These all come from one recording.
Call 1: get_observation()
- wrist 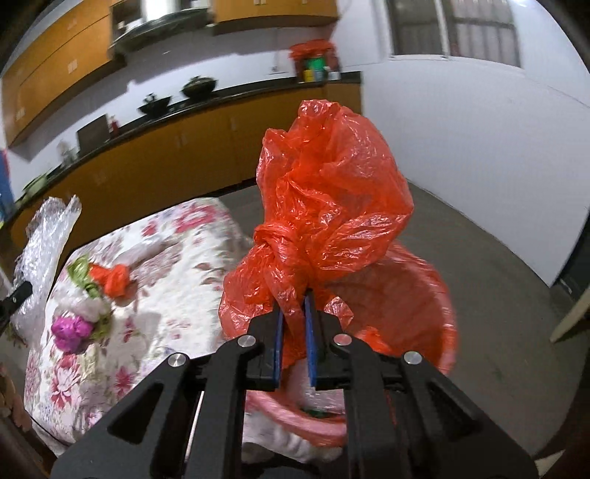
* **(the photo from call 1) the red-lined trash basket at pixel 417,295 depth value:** 29.1 cm
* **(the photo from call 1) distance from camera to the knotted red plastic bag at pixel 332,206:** 12.8 cm
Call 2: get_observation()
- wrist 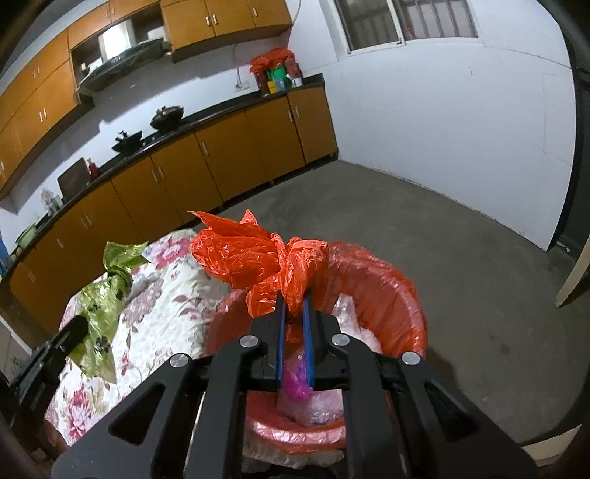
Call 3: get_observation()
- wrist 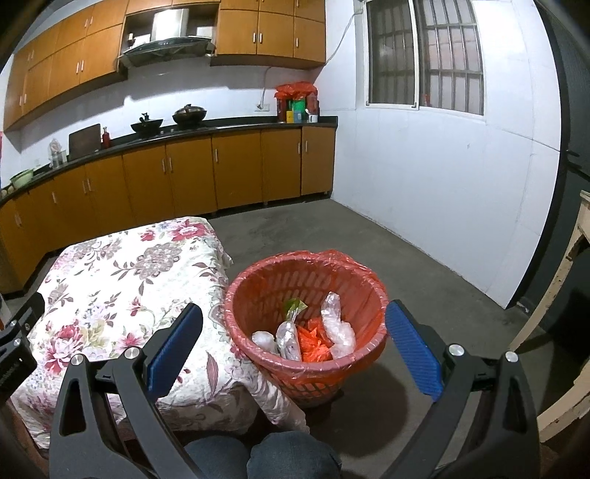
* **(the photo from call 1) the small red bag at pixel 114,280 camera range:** 29.1 cm
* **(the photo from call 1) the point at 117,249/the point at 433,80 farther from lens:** The point at 433,80
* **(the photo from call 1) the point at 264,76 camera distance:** 180.9 cm
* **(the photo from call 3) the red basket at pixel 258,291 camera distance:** 44.4 cm
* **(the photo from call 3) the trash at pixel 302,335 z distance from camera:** 43.5 cm
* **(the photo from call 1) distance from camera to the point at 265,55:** 168.2 cm
